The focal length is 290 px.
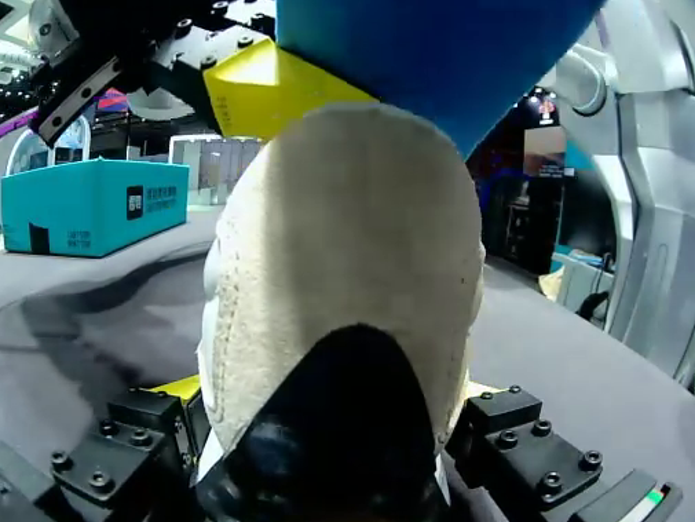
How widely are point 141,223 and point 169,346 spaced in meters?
0.374

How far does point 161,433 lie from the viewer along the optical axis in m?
0.052

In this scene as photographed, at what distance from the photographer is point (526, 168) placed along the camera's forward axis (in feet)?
15.299

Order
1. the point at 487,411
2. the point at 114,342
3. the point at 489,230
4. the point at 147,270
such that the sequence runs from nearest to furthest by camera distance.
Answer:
1. the point at 487,411
2. the point at 114,342
3. the point at 147,270
4. the point at 489,230

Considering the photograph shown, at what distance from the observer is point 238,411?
4.8cm

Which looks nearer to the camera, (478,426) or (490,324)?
(478,426)

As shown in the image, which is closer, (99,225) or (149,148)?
(99,225)

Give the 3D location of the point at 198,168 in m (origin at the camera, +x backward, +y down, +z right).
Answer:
(-6.123, -2.256, -3.548)

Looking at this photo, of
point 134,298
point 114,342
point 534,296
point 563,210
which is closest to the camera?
point 114,342

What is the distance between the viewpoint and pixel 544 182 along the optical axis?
424.1 cm

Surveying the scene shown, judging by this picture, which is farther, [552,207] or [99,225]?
[552,207]

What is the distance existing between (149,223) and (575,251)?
1644mm

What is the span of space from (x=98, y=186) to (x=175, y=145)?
7.227 m

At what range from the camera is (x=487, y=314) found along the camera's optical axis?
267mm

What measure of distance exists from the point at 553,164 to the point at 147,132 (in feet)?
28.608

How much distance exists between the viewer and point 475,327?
0.773 ft

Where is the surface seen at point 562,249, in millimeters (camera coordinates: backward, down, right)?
(-1159, -65, 1067)

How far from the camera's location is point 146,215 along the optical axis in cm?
43.3

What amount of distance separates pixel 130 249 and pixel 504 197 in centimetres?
601.5

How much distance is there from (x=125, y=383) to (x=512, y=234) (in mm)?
5726

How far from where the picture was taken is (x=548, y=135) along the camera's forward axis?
4.079 m

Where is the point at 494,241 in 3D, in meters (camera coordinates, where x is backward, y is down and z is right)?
(-5.171, -0.394, 2.872)

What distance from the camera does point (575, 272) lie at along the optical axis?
90.3 centimetres
